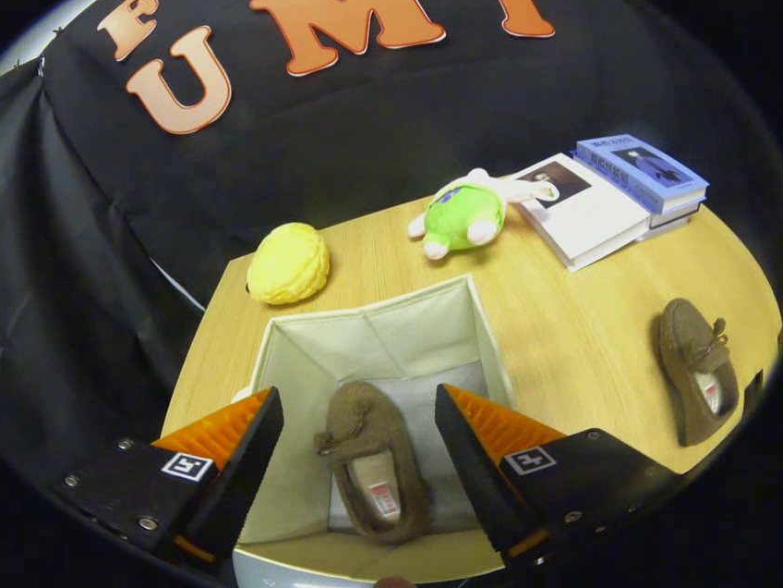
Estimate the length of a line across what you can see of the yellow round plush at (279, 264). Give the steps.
Real size ≈ 14.4 cm
Opposite edges: (249, 264), (330, 264)
Apparent size = 330 - 249 = 81 px
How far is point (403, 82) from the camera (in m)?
0.535
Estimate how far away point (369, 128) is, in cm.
61.6
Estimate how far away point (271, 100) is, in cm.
57.2
